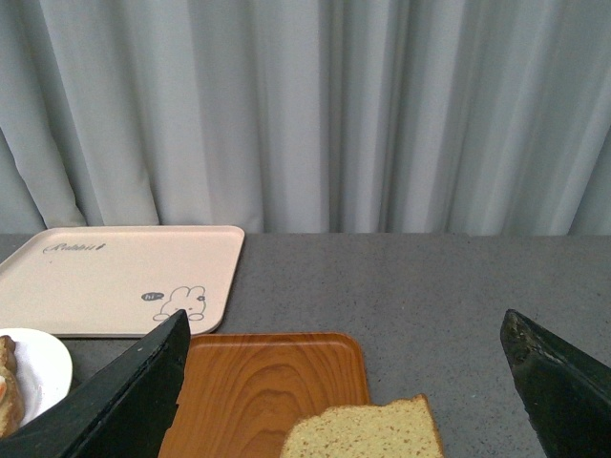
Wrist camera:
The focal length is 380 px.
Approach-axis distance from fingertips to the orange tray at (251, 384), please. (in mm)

203 millimetres ahead.

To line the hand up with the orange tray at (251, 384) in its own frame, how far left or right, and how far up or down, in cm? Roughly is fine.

It's 7 centimetres to the left and 28 centimetres down.

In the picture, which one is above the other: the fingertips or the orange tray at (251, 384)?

In the picture, the fingertips are above the orange tray at (251, 384).

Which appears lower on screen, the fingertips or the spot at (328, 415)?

The spot at (328, 415) is lower in the picture.

